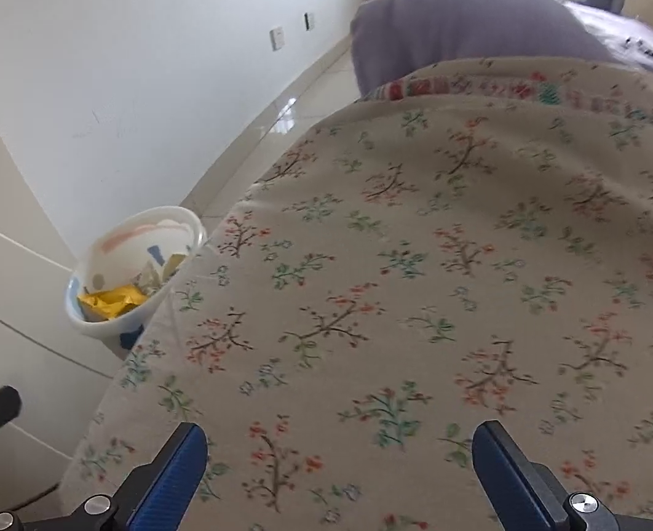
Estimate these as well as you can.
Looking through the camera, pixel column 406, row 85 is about 13.4 inches away.
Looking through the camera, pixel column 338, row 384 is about 9.4 inches away.
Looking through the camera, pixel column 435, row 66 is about 12.5 inches away.
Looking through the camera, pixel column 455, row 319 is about 10.3 inches away.
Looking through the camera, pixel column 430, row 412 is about 8.5 inches away.
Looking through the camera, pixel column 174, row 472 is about 3.3 inches away.
